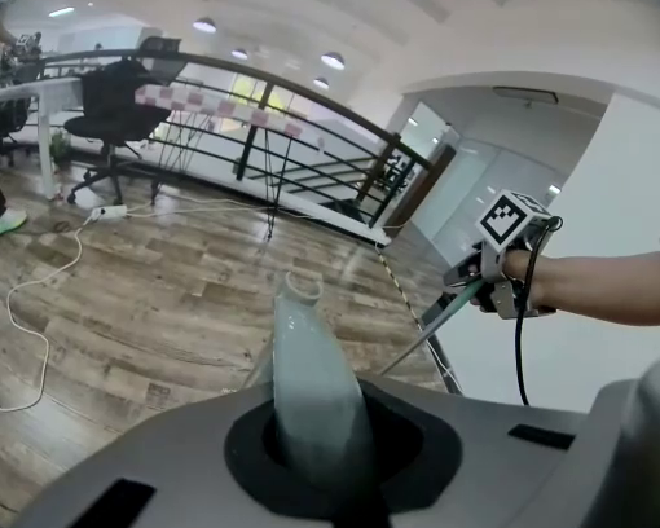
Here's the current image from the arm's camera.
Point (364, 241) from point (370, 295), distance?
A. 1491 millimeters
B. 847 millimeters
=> B
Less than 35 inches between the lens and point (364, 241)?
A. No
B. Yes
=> A
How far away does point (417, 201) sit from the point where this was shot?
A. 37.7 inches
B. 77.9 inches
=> B
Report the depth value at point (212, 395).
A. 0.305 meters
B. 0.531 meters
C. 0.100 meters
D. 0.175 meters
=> B
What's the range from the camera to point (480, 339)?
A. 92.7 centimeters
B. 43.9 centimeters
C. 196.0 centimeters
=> A
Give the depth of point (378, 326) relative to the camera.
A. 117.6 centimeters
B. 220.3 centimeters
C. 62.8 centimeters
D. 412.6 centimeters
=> A
